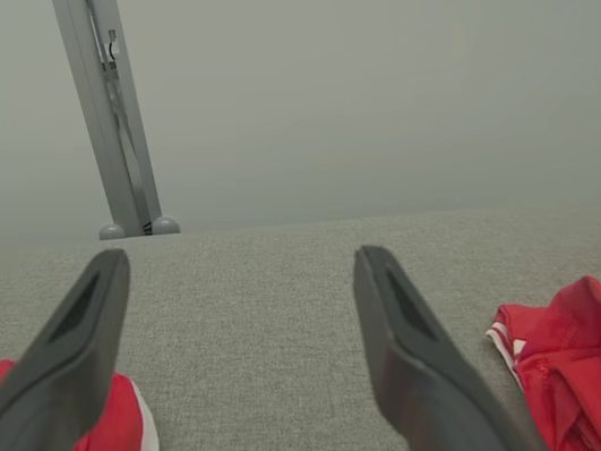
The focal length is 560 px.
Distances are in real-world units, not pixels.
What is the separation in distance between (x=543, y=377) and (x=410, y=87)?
0.499 m

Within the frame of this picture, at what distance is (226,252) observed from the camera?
44.9cm

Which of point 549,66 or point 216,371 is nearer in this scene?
point 216,371

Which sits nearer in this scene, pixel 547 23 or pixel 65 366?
pixel 65 366

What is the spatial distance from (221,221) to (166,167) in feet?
0.361

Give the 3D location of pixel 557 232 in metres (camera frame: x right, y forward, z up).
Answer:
(0.194, 0.448, -0.006)

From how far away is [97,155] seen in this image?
73.0 centimetres

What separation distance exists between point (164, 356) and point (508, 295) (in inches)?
8.54

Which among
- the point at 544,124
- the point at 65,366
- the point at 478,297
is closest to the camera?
the point at 65,366

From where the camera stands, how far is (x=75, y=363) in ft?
0.245

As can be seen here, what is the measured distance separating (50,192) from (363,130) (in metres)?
0.438

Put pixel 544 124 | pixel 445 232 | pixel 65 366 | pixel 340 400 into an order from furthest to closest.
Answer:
pixel 544 124 → pixel 445 232 → pixel 340 400 → pixel 65 366

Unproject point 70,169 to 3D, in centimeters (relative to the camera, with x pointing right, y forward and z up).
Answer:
(-31.7, 73.5, 7.7)

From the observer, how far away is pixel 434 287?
1.244ft

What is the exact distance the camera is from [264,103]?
707mm

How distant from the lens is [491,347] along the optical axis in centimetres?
32.2

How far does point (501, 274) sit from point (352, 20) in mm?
389

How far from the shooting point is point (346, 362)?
313 mm

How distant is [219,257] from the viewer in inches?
17.18

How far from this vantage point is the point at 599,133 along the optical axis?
72.3cm

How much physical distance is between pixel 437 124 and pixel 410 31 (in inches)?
4.76

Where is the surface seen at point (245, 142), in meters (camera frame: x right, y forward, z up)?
(-0.075, 0.732, 0.110)

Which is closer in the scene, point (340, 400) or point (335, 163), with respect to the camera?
point (340, 400)
